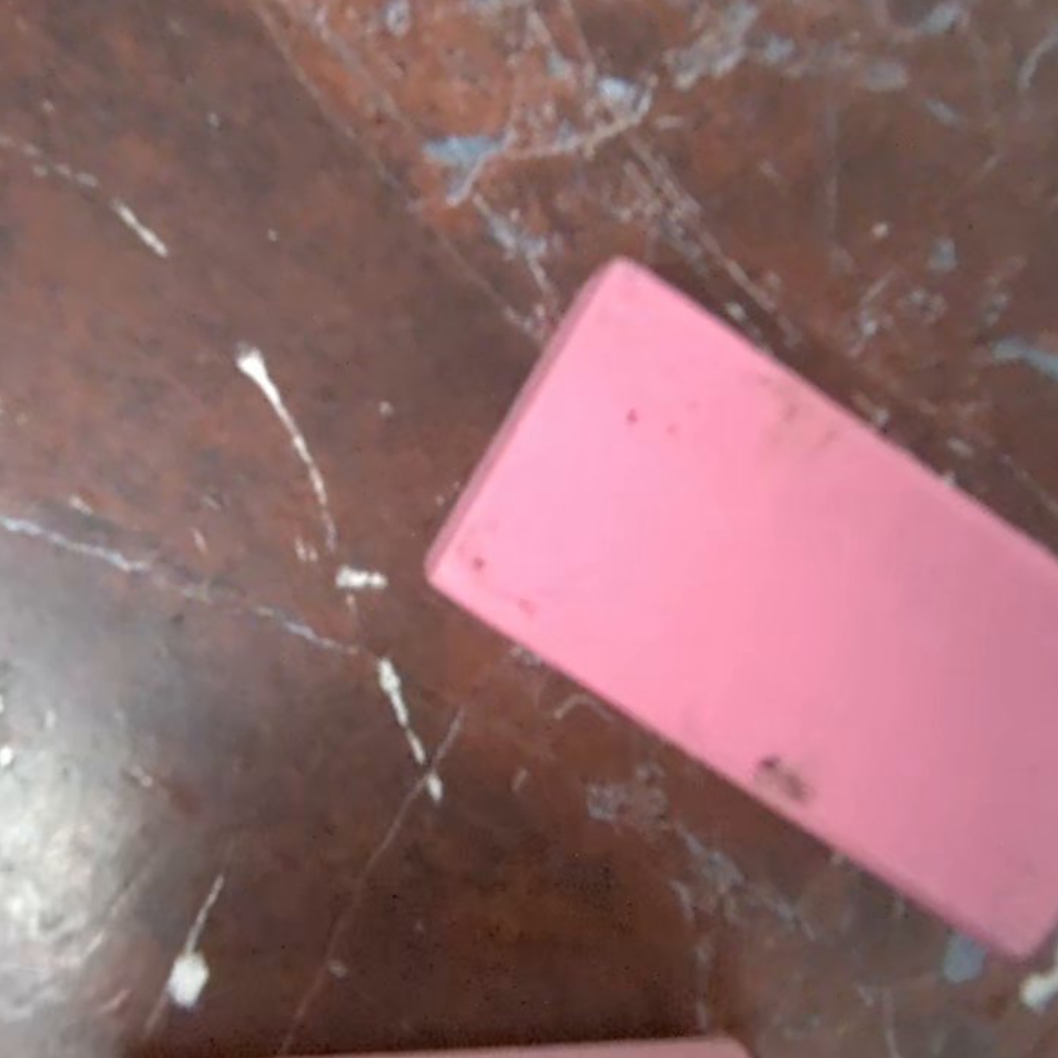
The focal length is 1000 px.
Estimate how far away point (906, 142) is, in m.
0.093
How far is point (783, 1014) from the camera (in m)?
0.101
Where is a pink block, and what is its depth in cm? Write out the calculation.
Position in the image: (692, 528)
Edge pixels: (714, 768), (915, 461)
Size in pixels = √((915 − 714)² + (768 − 461)²) = 367 px
Real size ≈ 2.8 cm
Distance from the camera = focal length × real size ÷ size in pixels = 1000 × 2.8 ÷ 367 = 7.6 cm
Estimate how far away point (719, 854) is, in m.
0.099
